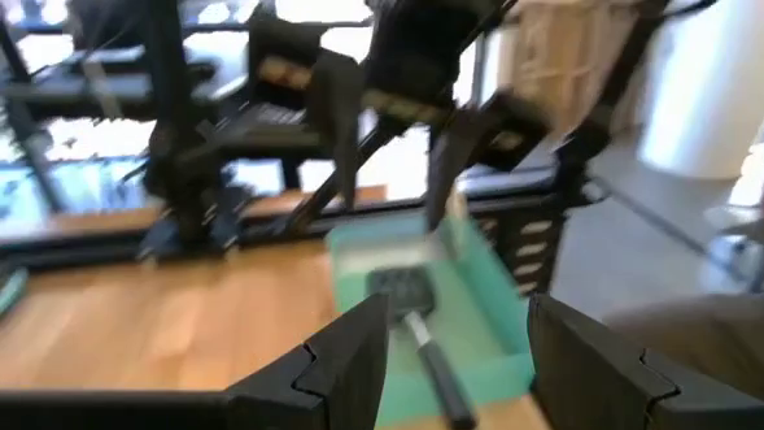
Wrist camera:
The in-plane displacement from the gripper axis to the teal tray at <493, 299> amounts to 0.08 m to the right and 0.18 m down.
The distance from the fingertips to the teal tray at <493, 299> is 0.40 m.
